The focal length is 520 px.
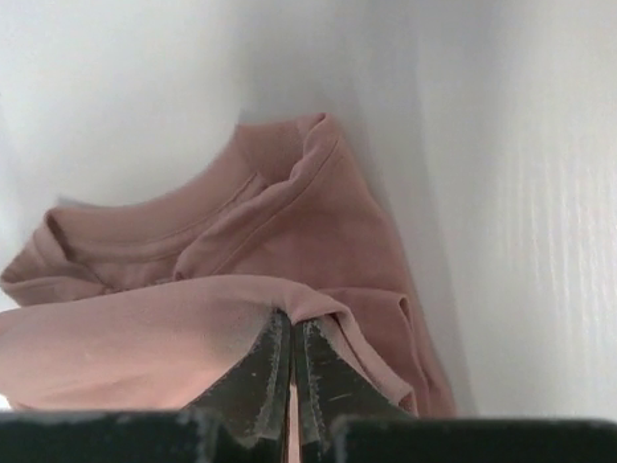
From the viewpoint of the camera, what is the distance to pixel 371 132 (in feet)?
0.641

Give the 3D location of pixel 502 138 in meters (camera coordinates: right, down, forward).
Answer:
(0.065, -0.031, 0.177)

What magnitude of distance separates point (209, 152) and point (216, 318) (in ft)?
0.313

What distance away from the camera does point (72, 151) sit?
0.889 feet

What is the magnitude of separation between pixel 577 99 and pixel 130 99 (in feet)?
0.616

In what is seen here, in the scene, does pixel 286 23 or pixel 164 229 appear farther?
pixel 164 229

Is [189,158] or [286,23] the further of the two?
[189,158]

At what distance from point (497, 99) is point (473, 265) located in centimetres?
5.8

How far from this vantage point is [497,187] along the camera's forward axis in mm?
181

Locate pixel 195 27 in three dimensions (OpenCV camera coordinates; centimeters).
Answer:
(-4.8, -8.6, 22.0)

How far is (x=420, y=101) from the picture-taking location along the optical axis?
7.33 inches

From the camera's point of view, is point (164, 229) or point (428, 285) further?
point (164, 229)

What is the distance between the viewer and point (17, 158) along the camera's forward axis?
0.964ft

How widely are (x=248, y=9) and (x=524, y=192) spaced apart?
0.413ft

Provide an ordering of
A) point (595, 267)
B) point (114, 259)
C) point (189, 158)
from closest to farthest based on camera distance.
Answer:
point (595, 267)
point (189, 158)
point (114, 259)

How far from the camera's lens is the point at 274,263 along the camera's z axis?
22.1 cm

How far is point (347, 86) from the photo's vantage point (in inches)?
7.72

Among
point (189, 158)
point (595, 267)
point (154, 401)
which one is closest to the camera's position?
point (595, 267)

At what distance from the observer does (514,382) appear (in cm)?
19.3

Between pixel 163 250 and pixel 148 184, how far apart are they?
0.108ft

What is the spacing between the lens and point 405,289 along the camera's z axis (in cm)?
20.0

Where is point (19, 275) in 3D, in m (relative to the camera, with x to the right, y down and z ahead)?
(-0.175, 0.026, 0.305)

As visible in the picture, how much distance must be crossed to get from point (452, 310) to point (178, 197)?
0.438 ft
